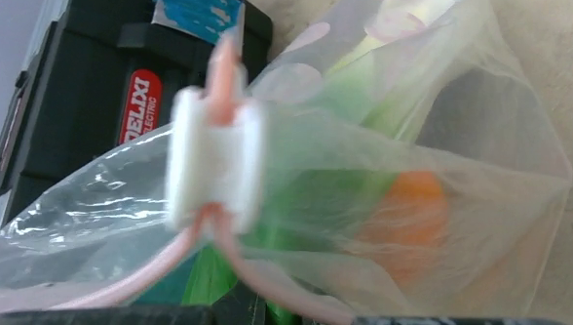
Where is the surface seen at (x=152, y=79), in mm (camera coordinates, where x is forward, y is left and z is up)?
(343, 109, 67)

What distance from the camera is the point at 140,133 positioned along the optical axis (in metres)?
0.320

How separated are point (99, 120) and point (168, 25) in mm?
101

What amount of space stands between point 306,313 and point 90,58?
0.978ft

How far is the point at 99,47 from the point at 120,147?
0.342 feet

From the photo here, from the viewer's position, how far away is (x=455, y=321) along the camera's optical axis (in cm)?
3.3

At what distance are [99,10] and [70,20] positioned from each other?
2.8 centimetres

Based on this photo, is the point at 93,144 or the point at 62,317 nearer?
the point at 62,317

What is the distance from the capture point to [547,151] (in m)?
0.230

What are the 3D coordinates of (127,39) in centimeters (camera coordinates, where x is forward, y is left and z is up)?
(33.5, 12.6, 9.7)

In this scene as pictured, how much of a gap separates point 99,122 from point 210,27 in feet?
0.438

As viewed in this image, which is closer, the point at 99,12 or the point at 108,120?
the point at 108,120

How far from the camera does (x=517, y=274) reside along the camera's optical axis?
0.221 m

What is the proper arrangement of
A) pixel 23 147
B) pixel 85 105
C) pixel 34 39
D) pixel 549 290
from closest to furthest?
pixel 549 290
pixel 23 147
pixel 85 105
pixel 34 39

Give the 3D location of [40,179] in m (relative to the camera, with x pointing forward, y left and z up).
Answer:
(0.273, 0.159, -0.011)

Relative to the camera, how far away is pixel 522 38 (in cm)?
26.3

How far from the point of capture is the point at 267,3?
0.524 m

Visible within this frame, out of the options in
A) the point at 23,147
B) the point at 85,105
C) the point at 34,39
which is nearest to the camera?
the point at 23,147

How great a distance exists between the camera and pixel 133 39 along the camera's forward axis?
0.334 m

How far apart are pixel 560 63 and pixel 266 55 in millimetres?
297

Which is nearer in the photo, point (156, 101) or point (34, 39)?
point (156, 101)

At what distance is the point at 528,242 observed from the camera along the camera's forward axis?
22.2 cm

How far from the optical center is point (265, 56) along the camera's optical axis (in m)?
0.469
